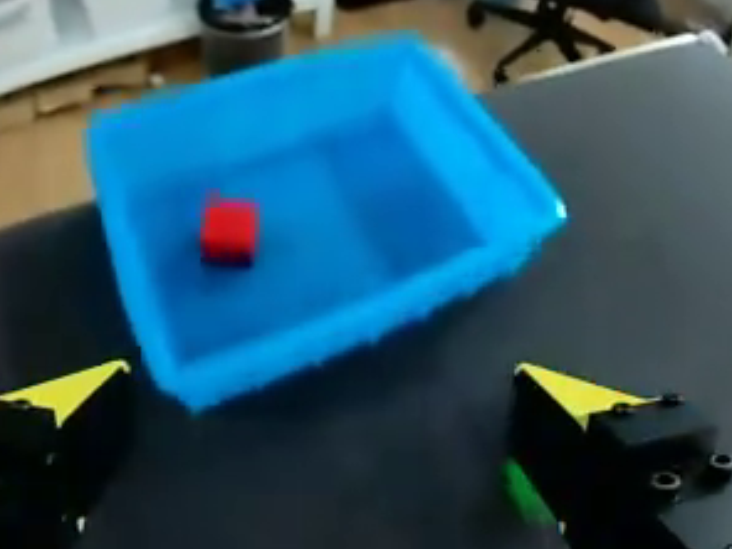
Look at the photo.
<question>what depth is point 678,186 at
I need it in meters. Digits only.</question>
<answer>0.409</answer>
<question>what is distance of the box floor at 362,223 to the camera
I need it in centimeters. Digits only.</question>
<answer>33.8</answer>
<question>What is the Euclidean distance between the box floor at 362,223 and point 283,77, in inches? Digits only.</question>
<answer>4.2</answer>
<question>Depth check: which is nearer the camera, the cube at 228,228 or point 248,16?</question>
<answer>cube at 228,228</answer>
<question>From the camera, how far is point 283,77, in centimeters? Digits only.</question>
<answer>30.1</answer>
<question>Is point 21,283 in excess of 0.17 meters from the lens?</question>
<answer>Yes.</answer>
